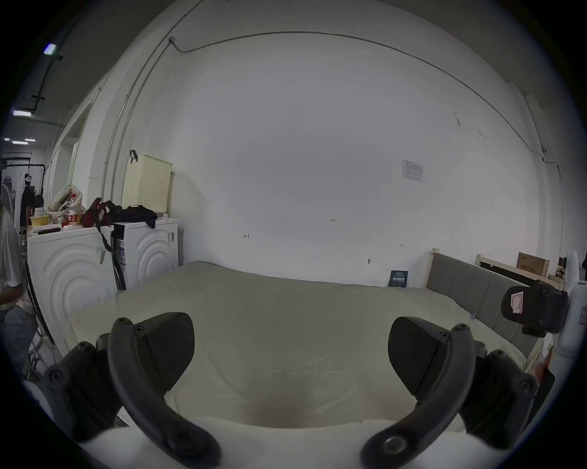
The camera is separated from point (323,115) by 118.2 cm.
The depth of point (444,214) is 117.7 cm.
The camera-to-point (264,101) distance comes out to 119.9 cm.
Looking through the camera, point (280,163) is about 124.7 cm away.
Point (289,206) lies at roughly 127.3 cm from the camera.
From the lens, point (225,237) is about 133.2 cm away.
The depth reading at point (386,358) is 47.1 cm.
